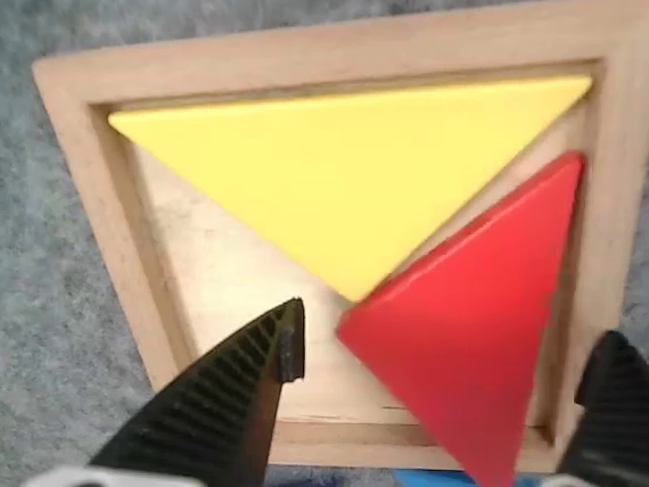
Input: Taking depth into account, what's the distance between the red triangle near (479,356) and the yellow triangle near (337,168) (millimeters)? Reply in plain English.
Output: The direct distance between the red triangle near (479,356) and the yellow triangle near (337,168) works out to 61 mm.
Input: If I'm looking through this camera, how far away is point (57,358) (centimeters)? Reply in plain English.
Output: The distance from the camera to point (57,358) is 16.9 cm.
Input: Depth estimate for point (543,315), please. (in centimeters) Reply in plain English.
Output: The z-distance from the camera to point (543,315) is 12.3 cm.
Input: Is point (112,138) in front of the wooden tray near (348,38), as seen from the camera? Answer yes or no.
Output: No
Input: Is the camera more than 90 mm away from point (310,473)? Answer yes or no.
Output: Yes
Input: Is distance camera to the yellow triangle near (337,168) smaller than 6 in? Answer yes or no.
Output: Yes
